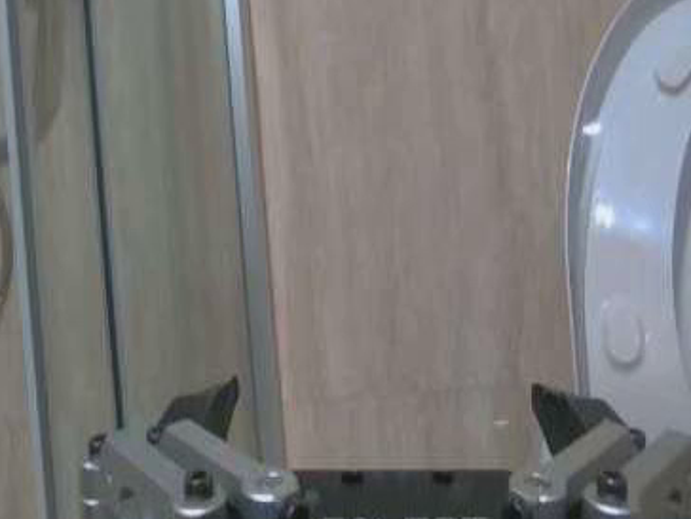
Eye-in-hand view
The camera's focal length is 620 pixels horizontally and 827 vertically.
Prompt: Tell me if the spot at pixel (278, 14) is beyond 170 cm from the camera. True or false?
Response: false

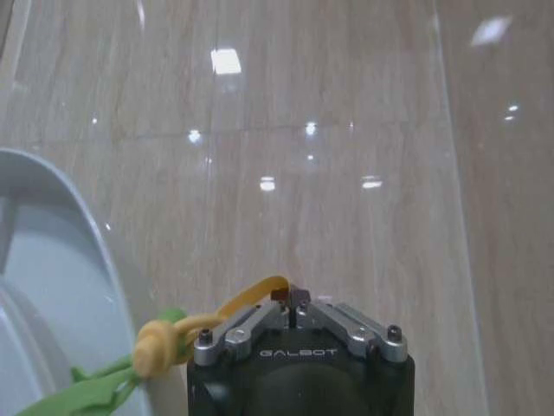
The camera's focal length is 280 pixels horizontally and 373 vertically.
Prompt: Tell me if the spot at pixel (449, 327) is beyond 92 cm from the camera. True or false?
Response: false

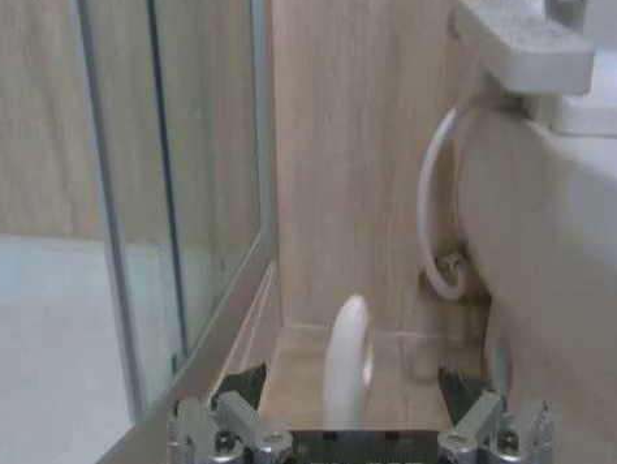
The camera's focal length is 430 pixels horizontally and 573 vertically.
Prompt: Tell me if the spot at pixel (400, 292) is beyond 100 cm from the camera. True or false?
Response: false

